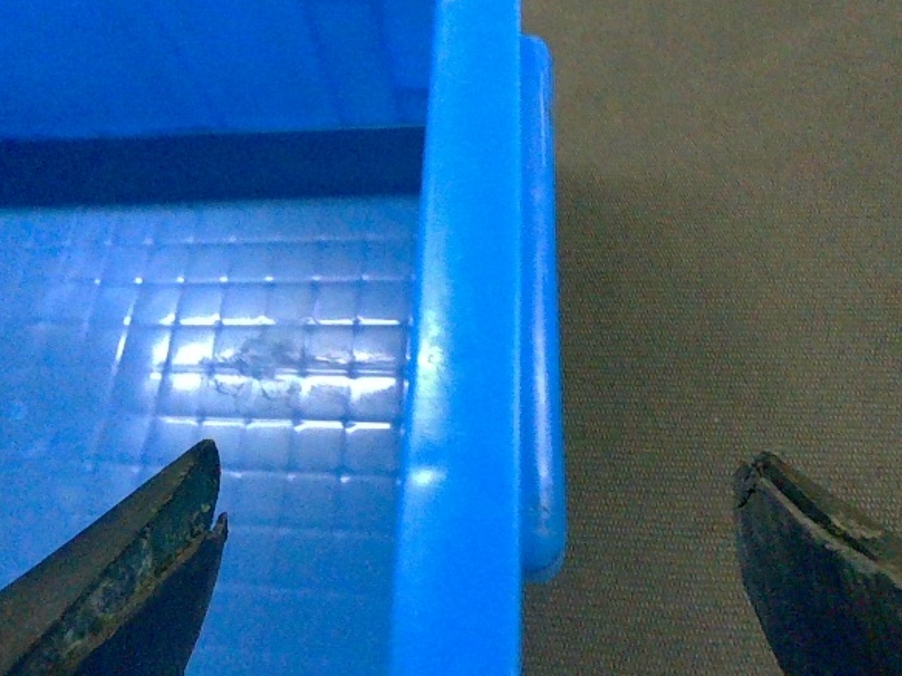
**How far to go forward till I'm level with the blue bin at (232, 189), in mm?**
217 mm

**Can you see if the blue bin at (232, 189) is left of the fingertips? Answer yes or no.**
yes

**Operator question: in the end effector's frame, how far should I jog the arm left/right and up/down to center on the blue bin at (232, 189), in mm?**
left 104 mm, then down 28 mm

